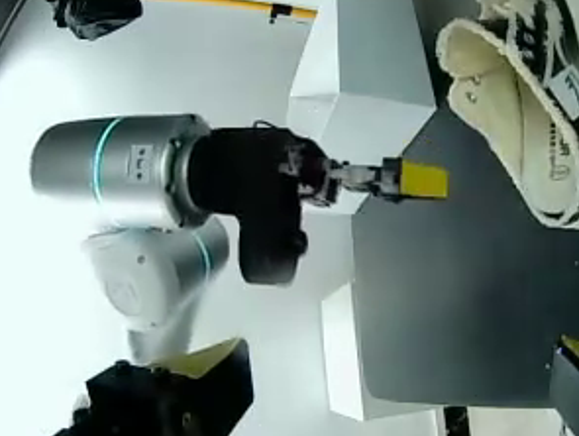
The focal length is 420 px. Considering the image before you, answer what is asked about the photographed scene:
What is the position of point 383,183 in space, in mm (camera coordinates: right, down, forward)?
(65, -24, 283)

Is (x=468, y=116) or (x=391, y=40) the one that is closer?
(x=468, y=116)

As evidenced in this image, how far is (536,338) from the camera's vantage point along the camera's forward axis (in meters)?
0.315

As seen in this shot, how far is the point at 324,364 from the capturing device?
161.7 cm

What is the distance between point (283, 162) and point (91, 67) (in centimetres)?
196.7

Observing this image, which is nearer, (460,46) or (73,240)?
(460,46)

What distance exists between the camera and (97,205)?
0.338 meters

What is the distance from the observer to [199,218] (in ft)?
1.130

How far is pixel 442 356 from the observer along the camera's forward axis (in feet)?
1.585

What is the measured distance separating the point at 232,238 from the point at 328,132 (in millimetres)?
1190

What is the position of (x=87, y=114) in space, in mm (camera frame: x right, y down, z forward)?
(-991, -456, 1760)

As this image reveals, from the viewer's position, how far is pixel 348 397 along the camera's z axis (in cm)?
128.6

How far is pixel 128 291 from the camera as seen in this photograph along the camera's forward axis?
0.362 m

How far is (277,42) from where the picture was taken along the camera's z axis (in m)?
1.984

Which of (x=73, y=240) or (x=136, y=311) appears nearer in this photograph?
(x=136, y=311)

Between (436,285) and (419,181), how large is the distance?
27.8 cm

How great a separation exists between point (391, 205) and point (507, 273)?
0.313 m
